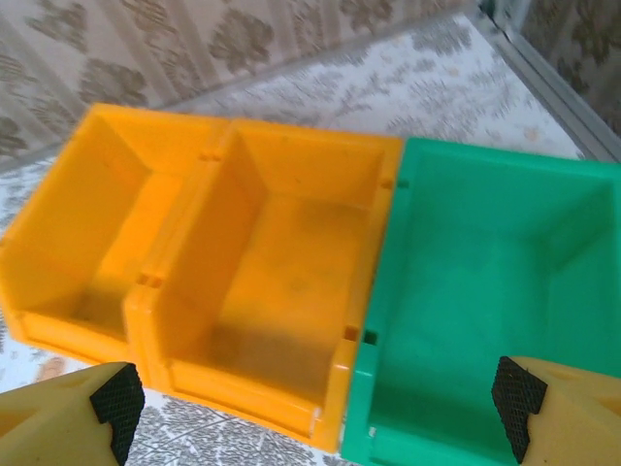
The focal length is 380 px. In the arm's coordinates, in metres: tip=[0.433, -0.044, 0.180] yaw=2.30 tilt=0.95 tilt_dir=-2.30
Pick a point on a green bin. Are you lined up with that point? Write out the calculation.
Green bin: pixel (456, 165)
Spot straight below the gripper: (352, 406)
Gap right in the image ≈ 0.073 m
Gap up in the image ≈ 0.131 m
Image right, in the arm's axes = (cos(yaw), sin(yaw)) = (cos(2.30), sin(2.30)) = (-0.666, 0.746)
Image up, in the arm's axes = (-sin(yaw), cos(yaw)) = (-0.746, -0.666)
Move = gap right * image right + gap up * image up = 0.073 * (-0.666, 0.746) + 0.131 * (-0.746, -0.666) = (-0.146, -0.033) m
Target = tip + move = (0.433, -0.044) + (-0.146, -0.033) = (0.287, -0.077) m
Length of the move = sqrt((-0.146)^2 + (-0.033)^2) = 0.150 m
Lined up (within 0.02 m)? 0.150 >= 0.02, so no
